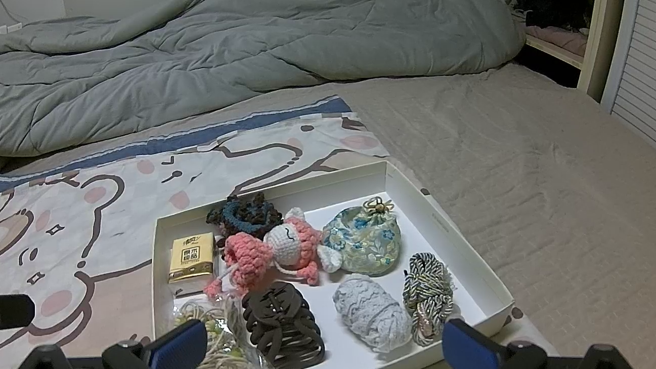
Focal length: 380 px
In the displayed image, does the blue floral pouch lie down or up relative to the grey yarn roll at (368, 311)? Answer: Up
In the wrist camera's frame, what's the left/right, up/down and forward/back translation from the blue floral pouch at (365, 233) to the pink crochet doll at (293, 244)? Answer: Left 7.8 cm, down 1.2 cm and back 2.9 cm
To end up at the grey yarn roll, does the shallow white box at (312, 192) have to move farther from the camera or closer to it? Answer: Closer
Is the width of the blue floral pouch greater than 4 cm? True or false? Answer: True
